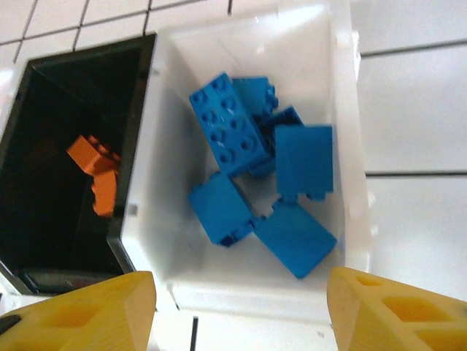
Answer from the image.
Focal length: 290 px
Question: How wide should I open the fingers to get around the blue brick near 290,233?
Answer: Approximately 3.8 centimetres

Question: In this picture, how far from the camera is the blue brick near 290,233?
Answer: Approximately 17.1 centimetres

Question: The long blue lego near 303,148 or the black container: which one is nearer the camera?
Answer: The long blue lego

